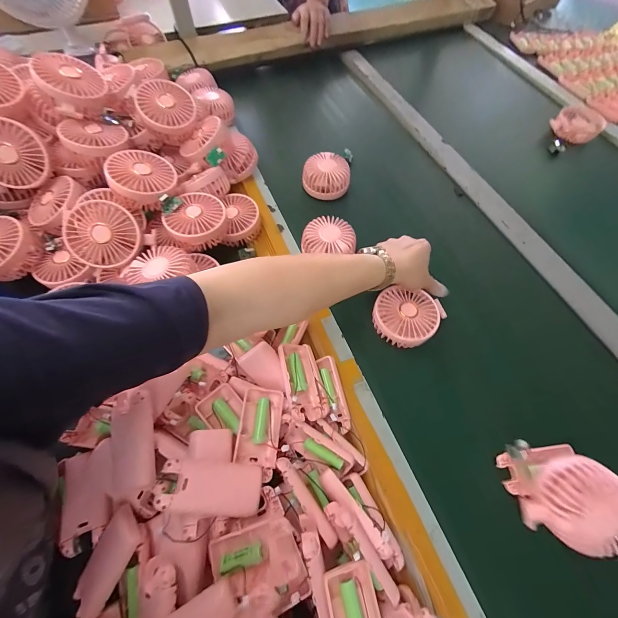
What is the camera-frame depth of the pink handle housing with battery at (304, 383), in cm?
35.9
